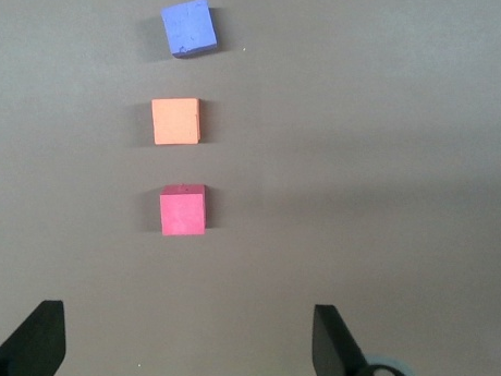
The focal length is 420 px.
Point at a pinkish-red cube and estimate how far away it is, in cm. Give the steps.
Location: (182, 202)
Edge pixels: (160, 209), (204, 209)
Size in pixels = 204 - 160 = 44 px
Real size ≈ 6.1 cm
Distance from the camera = focal length · real size / size in pixels = 420 · 6.1 / 44 = 58.2 cm
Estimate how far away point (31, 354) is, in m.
0.124
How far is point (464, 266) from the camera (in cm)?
66.3
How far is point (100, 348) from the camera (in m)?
0.692
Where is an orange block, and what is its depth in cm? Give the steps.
Location: (174, 116)
Edge pixels: (154, 121), (199, 120)
Size in pixels = √((199 - 154)² + (121 - 120)²) = 45 px
Real size ≈ 6.0 cm
Distance from the camera = focal length · real size / size in pixels = 420 · 6.0 / 45 = 56.0 cm
